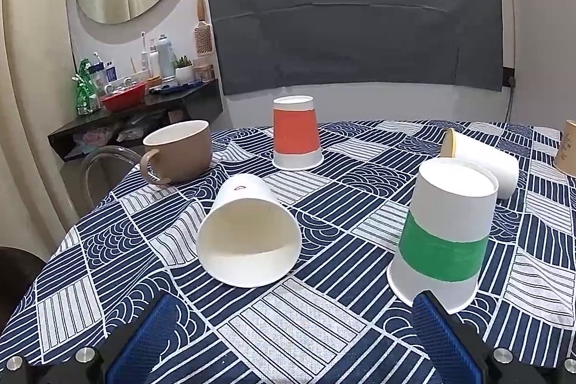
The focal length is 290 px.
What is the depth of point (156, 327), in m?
0.09
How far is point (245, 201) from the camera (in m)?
0.20
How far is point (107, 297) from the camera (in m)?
0.21
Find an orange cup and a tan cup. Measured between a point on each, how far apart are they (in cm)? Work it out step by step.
Orange cup: pixel (297, 148), depth ≈ 37.3 cm
Tan cup: pixel (179, 150), depth ≈ 34.8 cm
Difference across the image ≈ 15.1 cm
Depth difference = 37.3 - 34.8 = 2.5 cm
Total distance = sqrt(difference across the image^2 + depth difference^2) = sqrt(15.1^2 + 2.5^2) = 15.3 cm
